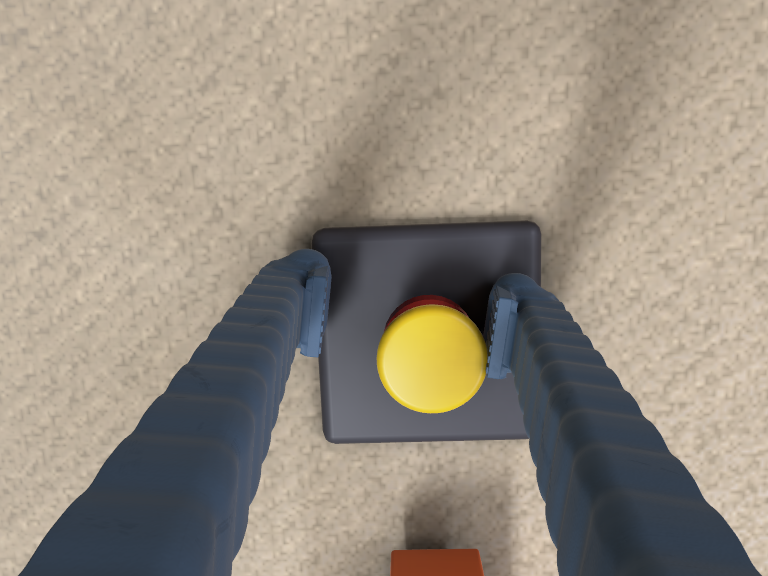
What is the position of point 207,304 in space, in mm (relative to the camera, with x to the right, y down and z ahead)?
(-96, 9, 329)

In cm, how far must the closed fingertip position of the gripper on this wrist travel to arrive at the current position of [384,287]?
1.9

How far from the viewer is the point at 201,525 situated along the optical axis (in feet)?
0.295

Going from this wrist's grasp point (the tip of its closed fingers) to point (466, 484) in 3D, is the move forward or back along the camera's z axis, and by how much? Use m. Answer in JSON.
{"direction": "forward", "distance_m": 0.041}

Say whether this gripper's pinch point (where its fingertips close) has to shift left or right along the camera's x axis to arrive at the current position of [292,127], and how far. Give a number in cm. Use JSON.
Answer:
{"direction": "left", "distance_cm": 5.9}

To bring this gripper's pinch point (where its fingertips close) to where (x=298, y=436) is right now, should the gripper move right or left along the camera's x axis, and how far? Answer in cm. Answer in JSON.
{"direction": "left", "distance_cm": 6.0}

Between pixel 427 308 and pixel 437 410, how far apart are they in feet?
0.160

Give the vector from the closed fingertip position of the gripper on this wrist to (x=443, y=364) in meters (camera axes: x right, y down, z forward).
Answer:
(0.016, 0.024, -0.024)

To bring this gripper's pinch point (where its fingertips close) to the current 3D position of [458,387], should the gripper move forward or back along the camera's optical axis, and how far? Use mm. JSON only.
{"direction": "back", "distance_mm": 22}

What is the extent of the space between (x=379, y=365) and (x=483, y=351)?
48 mm

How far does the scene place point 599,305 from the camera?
12.71 inches

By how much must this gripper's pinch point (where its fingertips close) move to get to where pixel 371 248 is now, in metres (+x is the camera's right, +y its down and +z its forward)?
(-0.018, -0.032, 0.007)

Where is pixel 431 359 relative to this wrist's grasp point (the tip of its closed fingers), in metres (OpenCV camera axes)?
(0.010, 0.021, -0.025)

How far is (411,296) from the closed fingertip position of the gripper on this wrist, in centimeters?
1.3

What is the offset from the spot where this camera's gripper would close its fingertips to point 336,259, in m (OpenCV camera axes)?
(-0.036, -0.026, 0.009)

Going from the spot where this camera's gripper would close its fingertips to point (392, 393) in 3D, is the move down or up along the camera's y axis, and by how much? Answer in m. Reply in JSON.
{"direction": "down", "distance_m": 0.038}

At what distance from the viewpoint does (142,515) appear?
88 mm

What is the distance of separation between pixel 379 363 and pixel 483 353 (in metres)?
0.048

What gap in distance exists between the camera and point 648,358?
1.075 ft

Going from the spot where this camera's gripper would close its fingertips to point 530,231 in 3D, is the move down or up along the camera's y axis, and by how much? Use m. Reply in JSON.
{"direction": "up", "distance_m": 0.040}
